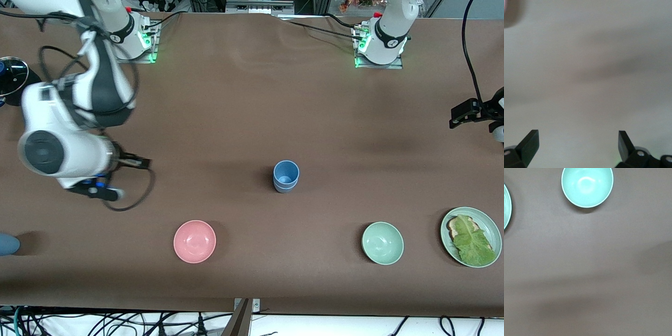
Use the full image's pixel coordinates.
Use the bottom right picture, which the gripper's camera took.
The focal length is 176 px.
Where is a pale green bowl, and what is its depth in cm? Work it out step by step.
Location: (587, 184)
Edge pixels: (561, 186), (612, 186)
Span in the image = 612 - 561 = 51 px
Real span ≈ 13.4 cm
Depth = focal length * real span / span in the image = 176 * 13.4 / 51 = 46.2 cm
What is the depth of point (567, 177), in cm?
47.3
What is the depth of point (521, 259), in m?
0.54
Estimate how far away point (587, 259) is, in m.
0.54
